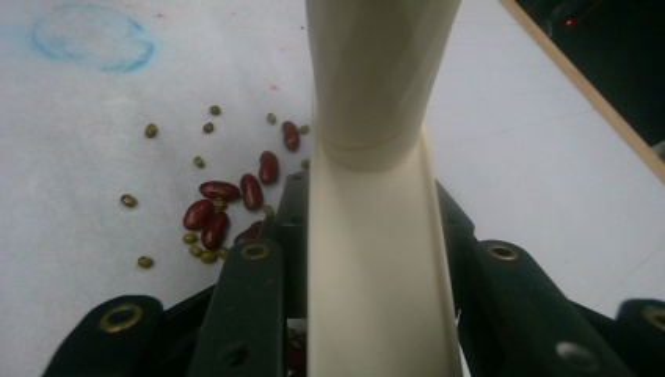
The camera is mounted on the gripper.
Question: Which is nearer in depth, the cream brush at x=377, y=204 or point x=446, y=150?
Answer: The cream brush at x=377, y=204 is nearer.

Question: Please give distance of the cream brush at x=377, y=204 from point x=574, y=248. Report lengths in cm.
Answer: Best guess: 19.1 centimeters.

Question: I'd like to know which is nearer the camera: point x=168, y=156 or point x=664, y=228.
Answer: Point x=168, y=156, I think.

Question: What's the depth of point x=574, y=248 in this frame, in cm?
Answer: 20.9 centimeters, roughly.

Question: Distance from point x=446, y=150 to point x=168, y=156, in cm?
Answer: Best guess: 15.6 centimeters.

